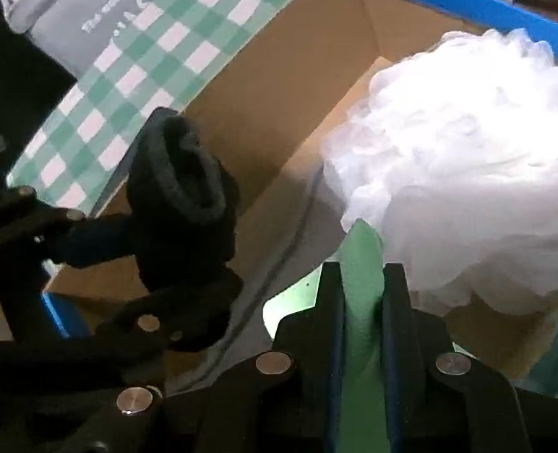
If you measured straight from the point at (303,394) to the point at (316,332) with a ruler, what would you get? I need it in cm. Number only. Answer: 1.8
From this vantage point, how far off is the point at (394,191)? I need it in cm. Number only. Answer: 18.4
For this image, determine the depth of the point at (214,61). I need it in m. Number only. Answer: 0.433
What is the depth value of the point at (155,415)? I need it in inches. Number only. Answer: 2.8
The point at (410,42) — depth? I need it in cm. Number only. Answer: 29.7
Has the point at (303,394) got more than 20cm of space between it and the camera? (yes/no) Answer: No.
